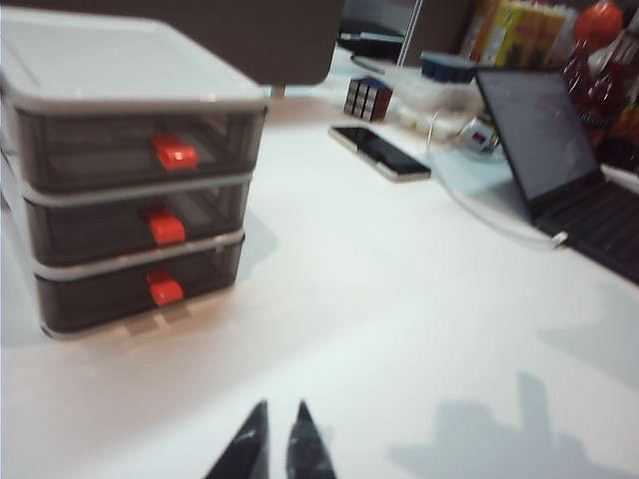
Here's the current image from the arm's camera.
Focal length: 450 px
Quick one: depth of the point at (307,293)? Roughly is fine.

37 centimetres

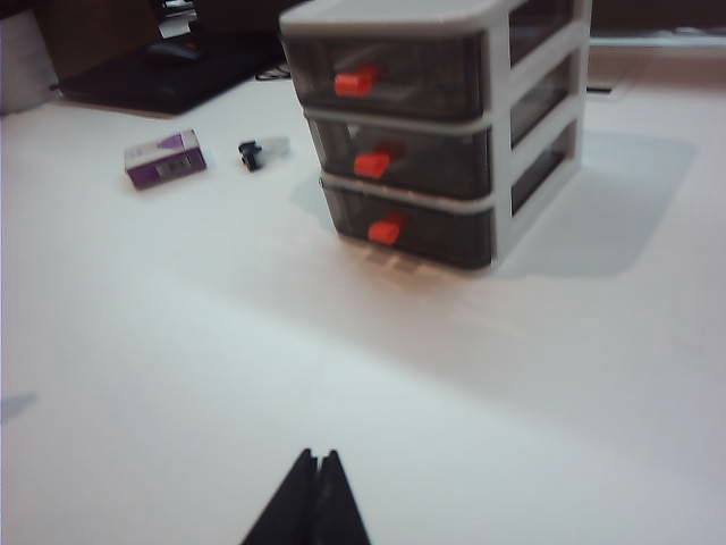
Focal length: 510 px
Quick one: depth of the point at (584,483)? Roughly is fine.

21 centimetres

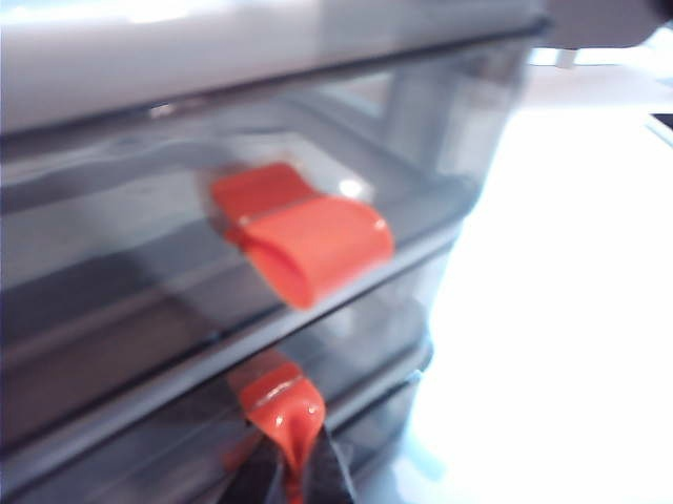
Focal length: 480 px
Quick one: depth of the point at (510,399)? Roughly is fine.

18 centimetres

